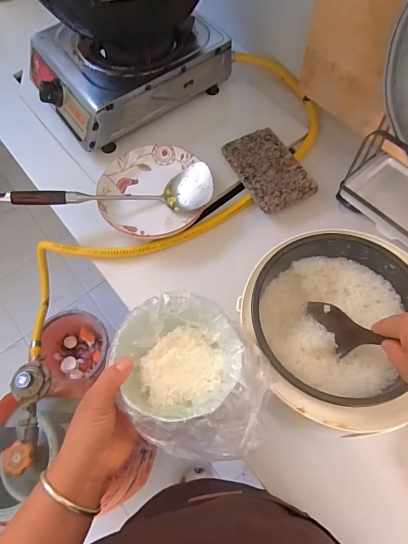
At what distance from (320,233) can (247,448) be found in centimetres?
27.1

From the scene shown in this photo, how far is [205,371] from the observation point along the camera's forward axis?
42.1 centimetres

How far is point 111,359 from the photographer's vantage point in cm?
39.8

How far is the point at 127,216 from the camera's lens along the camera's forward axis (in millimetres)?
690

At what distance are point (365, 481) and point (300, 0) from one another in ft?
2.826

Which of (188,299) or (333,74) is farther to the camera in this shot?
(333,74)

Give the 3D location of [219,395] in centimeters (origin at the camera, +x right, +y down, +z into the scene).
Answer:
(1.6, 12.7, 37.9)

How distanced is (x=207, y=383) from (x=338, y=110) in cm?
60.0

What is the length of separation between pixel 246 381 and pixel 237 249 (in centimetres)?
34.3

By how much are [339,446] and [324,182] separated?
46.3cm

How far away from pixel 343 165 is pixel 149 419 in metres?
0.609

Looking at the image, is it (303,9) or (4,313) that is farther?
(4,313)

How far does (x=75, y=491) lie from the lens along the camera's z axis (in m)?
0.350

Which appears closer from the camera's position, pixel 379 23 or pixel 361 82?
pixel 379 23

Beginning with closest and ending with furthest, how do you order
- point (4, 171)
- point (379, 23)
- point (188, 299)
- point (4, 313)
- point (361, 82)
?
point (188, 299)
point (379, 23)
point (361, 82)
point (4, 313)
point (4, 171)

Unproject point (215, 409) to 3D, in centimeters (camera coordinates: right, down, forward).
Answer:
(1.1, 13.6, 36.6)

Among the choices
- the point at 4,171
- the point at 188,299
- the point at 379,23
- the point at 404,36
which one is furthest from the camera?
the point at 4,171

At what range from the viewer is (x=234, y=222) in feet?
2.289

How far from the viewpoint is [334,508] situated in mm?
498

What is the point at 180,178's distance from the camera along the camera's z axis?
0.707 metres

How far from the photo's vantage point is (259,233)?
0.697 metres

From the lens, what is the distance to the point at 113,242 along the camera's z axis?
754 mm

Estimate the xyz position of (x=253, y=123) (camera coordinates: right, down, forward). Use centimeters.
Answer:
(10.7, -32.5, 80.7)
